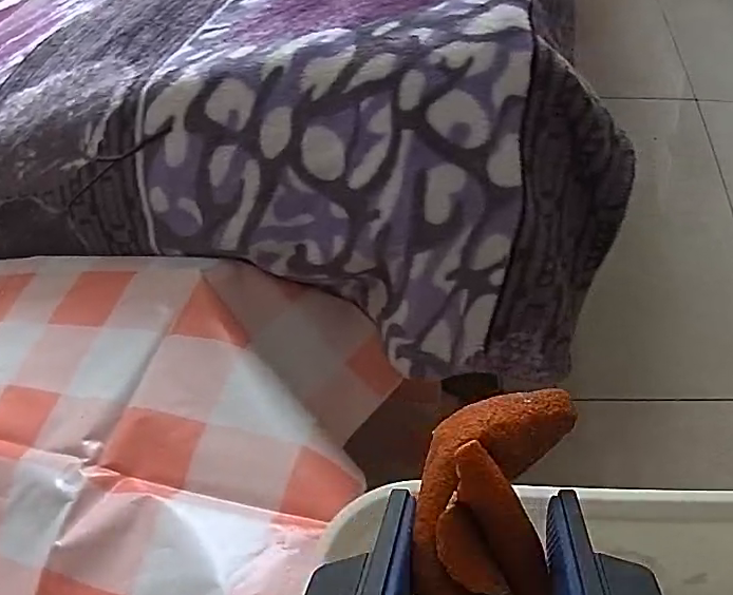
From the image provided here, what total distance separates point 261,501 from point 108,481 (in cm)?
9.1

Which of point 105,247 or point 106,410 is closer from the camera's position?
point 106,410

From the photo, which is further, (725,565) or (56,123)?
(56,123)

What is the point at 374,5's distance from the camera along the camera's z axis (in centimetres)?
46.1

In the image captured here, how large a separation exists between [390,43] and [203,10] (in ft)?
0.878

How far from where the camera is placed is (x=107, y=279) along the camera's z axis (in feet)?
1.498

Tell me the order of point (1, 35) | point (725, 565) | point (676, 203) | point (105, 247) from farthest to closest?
point (1, 35), point (676, 203), point (105, 247), point (725, 565)

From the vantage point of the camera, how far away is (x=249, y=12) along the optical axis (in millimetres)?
532

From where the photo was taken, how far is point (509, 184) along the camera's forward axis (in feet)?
1.308

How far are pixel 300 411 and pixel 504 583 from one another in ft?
0.872

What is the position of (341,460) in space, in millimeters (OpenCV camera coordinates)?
(-15, 87, 343)

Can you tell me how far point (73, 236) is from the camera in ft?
1.683

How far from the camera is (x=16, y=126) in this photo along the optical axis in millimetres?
517

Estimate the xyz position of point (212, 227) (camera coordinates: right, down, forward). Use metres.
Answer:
(-0.112, -0.051, 0.461)

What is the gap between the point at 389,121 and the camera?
394 mm

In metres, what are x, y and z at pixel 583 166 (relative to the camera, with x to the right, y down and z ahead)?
(0.143, -0.091, 0.416)

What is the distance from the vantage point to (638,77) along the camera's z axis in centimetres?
100.7

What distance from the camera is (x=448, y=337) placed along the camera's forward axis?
0.419 metres

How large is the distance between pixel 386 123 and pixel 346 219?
6.6 centimetres

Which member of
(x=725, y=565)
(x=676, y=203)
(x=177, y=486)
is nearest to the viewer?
(x=725, y=565)

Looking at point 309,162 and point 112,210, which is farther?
point 112,210

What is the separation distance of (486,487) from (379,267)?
1.075 ft

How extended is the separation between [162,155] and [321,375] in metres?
0.200
